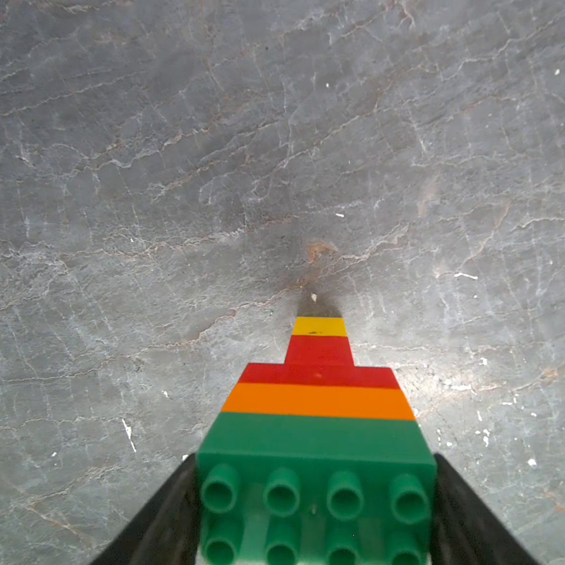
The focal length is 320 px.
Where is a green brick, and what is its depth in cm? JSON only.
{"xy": [370, 457], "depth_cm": 8.3}
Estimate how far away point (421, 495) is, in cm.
7.8
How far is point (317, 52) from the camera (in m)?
0.186
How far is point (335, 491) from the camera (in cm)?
7.8
